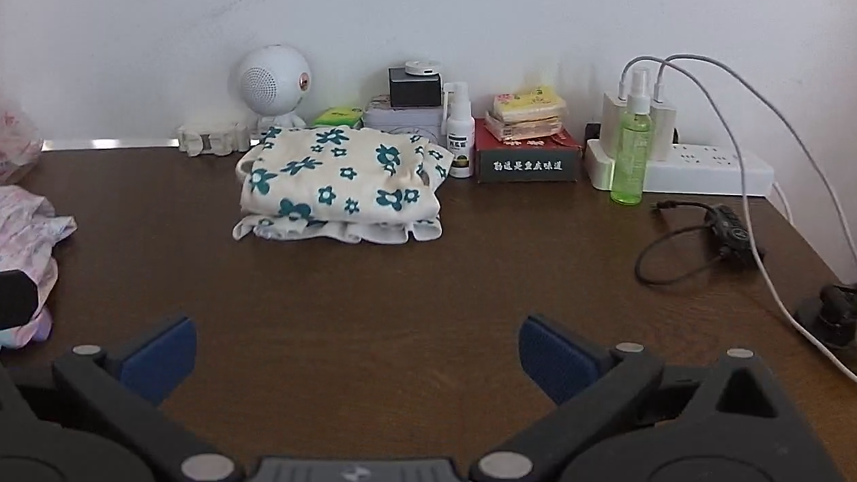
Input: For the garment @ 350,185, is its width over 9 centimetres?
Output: yes
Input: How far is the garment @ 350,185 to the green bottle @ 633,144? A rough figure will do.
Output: The distance is about 26 centimetres.
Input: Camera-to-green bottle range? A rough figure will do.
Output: It's about 41 centimetres away.
